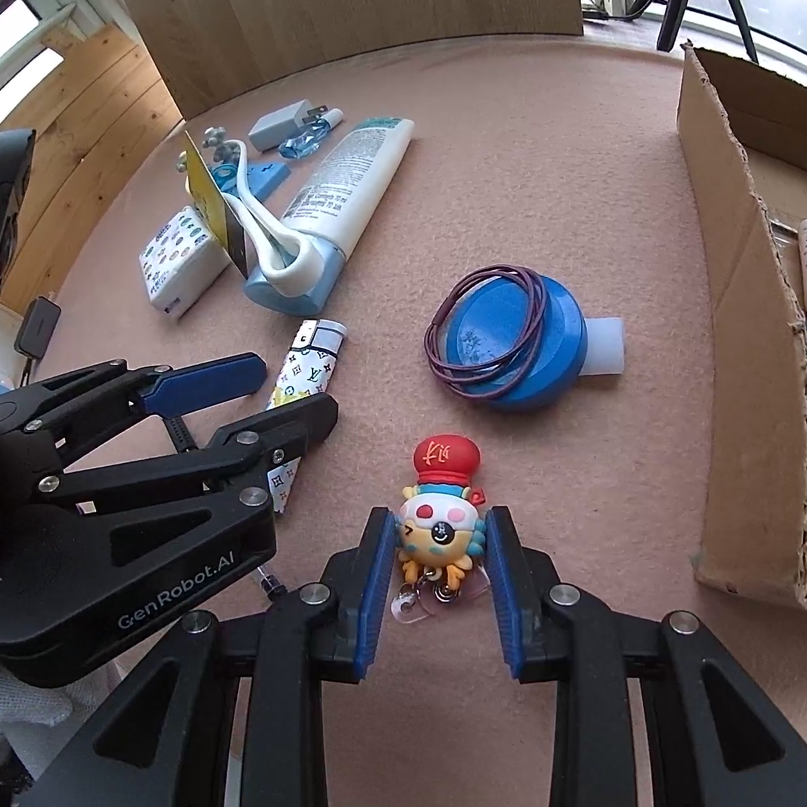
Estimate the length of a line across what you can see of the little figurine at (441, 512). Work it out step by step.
Real size ≈ 5.3 cm
Edges: (441, 434), (441, 600)
Size in pixels = 600 - 434 = 166 px
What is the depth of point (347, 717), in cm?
11.7
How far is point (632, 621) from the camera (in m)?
0.068
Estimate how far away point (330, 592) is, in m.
0.076
